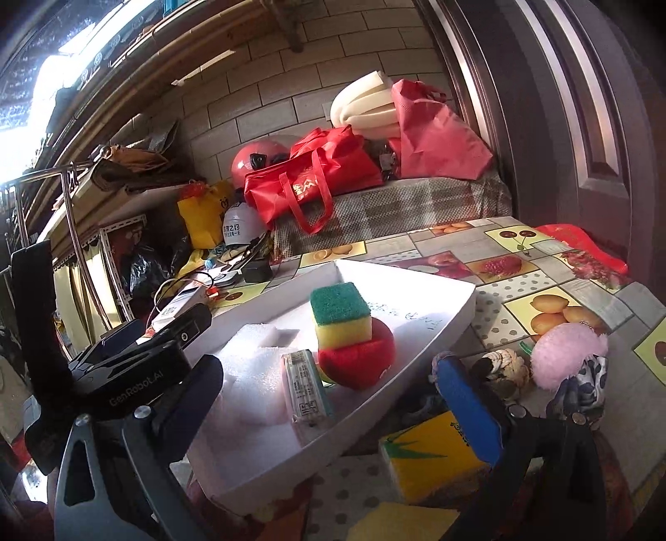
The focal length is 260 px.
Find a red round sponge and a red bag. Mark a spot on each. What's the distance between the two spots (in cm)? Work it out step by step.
Red round sponge: at (357, 367), depth ≈ 19.2 cm
Red bag: at (329, 162), depth ≈ 66.2 cm
Difference in the image plane ≈ 40.0 cm
Depth difference = 66.2 − 19.2 = 47.0 cm
Total distance = √(difference in the image plane² + depth difference²) = √(40.0² + 47.0²) = 61.7 cm
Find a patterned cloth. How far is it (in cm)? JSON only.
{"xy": [394, 207], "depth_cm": 69.3}
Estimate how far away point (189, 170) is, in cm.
99.7
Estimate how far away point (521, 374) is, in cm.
14.9
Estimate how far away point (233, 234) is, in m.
0.876
